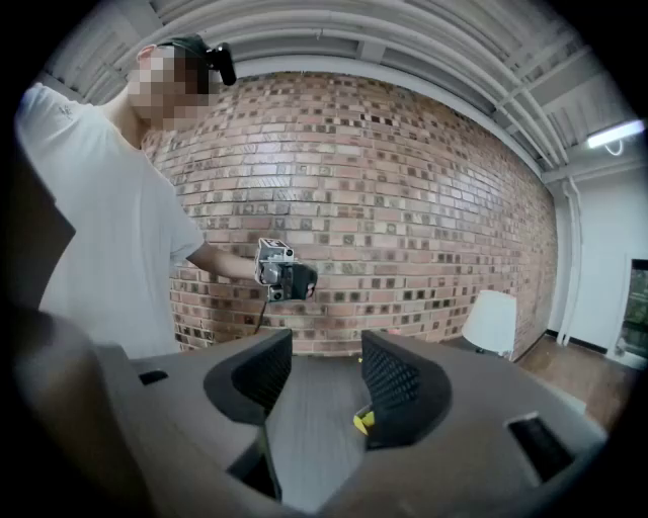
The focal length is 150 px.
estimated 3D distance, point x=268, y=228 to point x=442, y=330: 1035 mm
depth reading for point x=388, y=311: 648 mm
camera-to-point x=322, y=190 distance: 613 mm
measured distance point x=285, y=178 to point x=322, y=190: 172 mm
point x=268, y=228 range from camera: 604 mm
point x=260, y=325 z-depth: 611 mm
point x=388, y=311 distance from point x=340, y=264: 313 mm
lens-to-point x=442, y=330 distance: 675 mm
